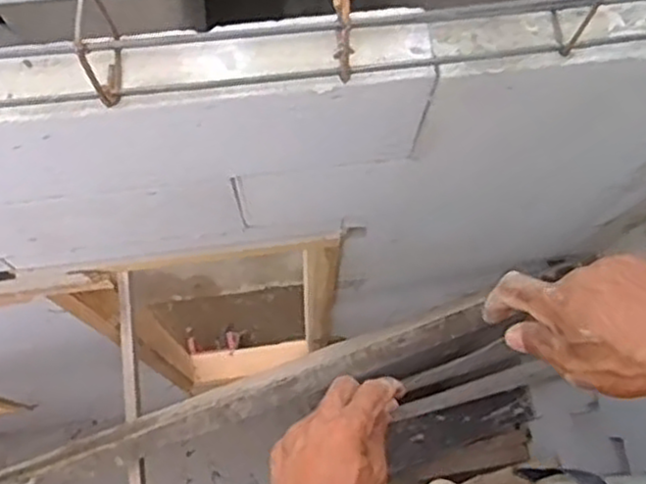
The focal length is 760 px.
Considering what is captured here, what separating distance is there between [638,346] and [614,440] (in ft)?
3.787

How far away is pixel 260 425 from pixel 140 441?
0.228 m

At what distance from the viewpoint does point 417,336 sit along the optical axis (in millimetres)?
1466

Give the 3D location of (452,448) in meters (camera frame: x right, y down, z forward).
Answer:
(0.415, 0.661, 2.431)

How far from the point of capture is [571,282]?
1.650 ft

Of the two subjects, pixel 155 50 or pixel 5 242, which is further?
pixel 5 242

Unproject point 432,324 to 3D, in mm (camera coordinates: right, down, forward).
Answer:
(210, 159, 1454)

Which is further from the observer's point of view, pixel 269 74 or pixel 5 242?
pixel 5 242

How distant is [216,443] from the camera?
1470 mm

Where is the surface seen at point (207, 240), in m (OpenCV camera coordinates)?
(-0.166, -0.002, 1.097)

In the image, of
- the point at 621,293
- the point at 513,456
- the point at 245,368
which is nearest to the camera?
the point at 621,293

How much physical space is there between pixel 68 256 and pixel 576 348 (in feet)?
2.642

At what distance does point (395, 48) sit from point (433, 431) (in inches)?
78.04

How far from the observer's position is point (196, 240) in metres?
1.093

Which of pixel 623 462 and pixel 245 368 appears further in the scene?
pixel 245 368

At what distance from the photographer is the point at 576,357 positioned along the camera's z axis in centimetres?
49.6

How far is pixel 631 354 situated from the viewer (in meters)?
0.470

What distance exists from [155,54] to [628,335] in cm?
47.8

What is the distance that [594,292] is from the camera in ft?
1.627

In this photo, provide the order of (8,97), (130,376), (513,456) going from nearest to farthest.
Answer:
(8,97)
(130,376)
(513,456)

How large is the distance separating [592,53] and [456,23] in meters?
0.132

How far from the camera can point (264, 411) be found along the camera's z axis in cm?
143.1

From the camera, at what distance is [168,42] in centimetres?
70.6
